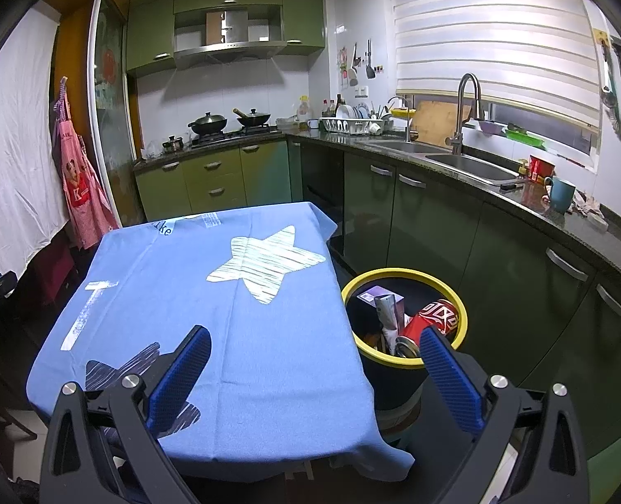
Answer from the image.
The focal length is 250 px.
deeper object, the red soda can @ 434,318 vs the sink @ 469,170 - The sink
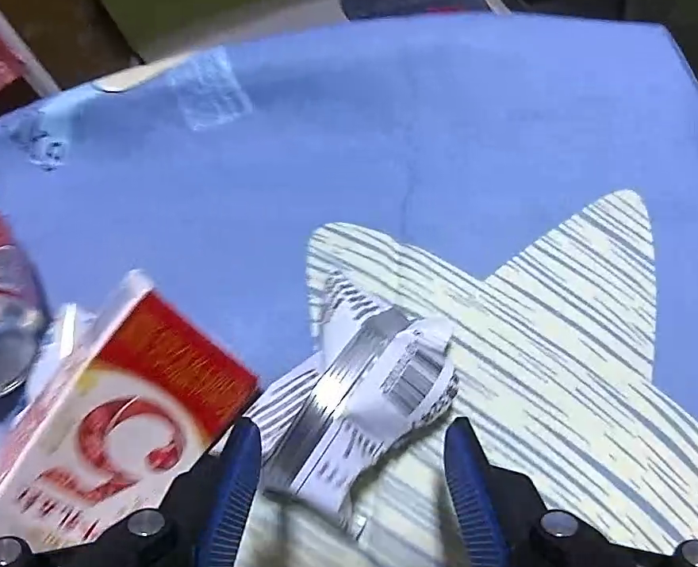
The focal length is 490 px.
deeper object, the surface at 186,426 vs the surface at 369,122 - The surface at 369,122
